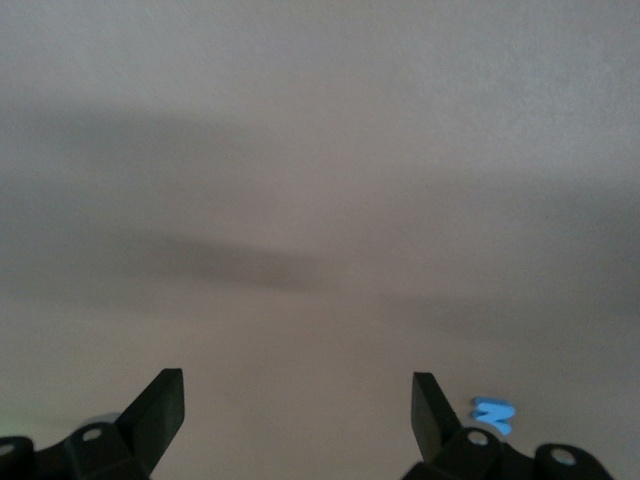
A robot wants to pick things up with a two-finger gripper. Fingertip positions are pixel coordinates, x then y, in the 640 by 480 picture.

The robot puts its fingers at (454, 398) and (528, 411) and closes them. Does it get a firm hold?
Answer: Yes

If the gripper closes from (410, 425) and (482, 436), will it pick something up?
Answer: No

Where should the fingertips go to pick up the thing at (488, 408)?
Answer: [[463, 423], [523, 400]]

